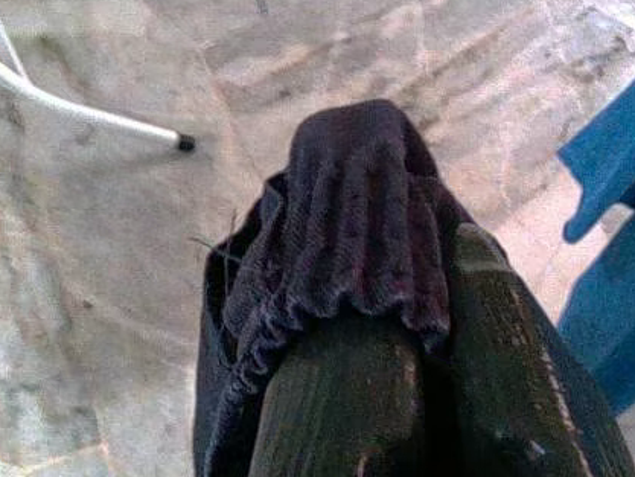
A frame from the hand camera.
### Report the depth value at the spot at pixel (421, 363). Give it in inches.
2.5 inches

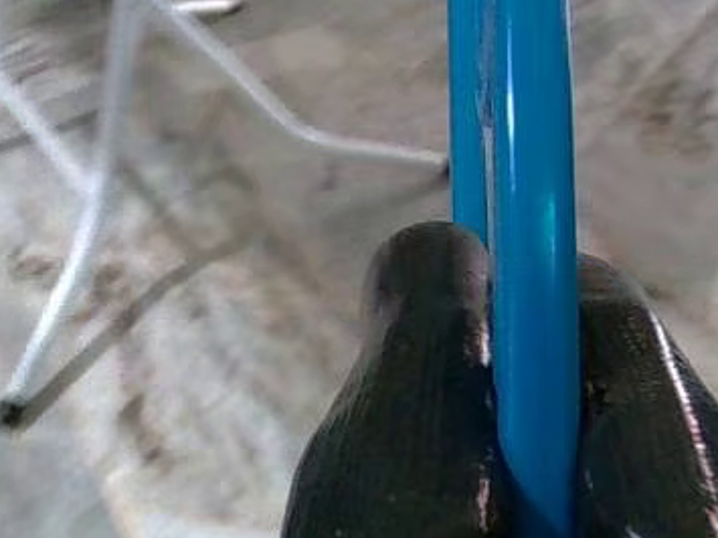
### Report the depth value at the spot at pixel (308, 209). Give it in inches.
42.0 inches

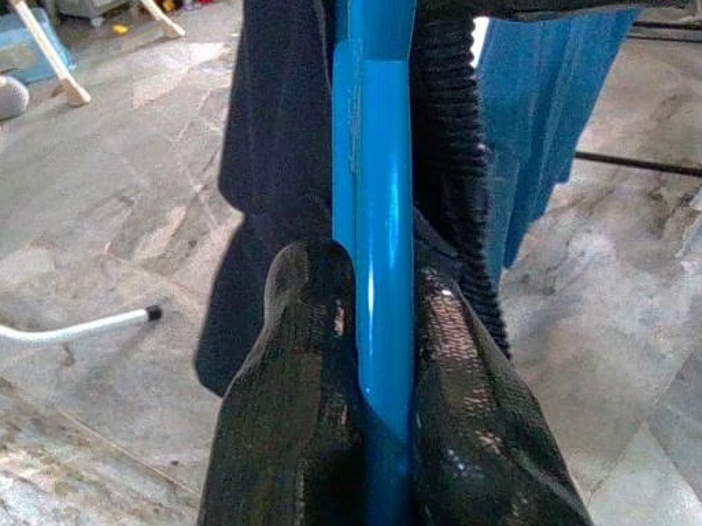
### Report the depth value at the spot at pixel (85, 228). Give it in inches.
48.7 inches

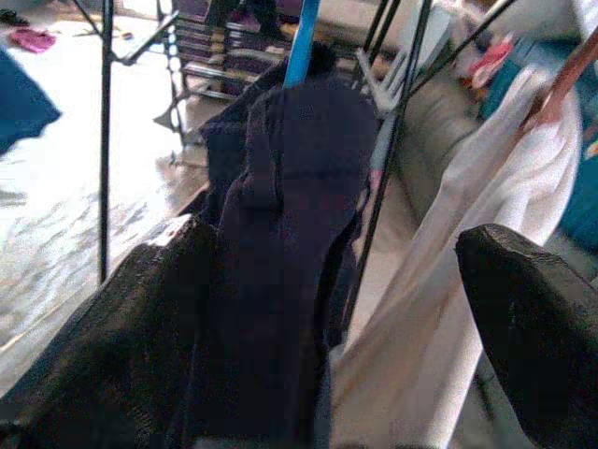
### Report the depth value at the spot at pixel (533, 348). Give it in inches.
2.7 inches

